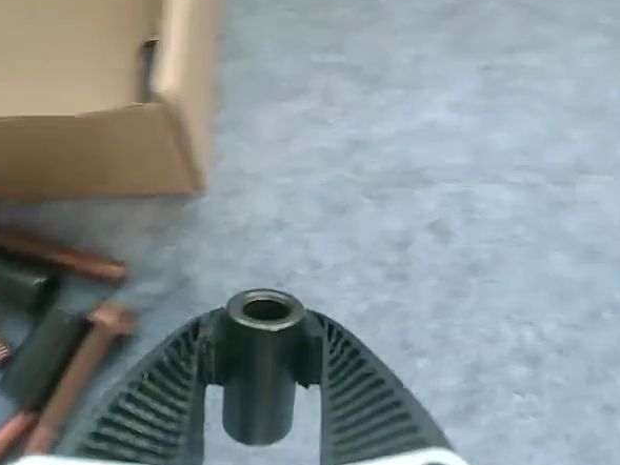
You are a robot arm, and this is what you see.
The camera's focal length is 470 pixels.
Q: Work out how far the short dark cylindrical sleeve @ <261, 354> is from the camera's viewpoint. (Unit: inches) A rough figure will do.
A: 4 inches
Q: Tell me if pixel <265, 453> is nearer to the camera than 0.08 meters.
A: No
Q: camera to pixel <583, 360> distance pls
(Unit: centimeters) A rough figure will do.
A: 18 centimeters
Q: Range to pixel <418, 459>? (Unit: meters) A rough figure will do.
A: 0.08 meters
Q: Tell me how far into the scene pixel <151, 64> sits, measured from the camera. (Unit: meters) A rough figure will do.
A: 0.22 meters
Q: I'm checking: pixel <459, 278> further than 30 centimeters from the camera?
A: No
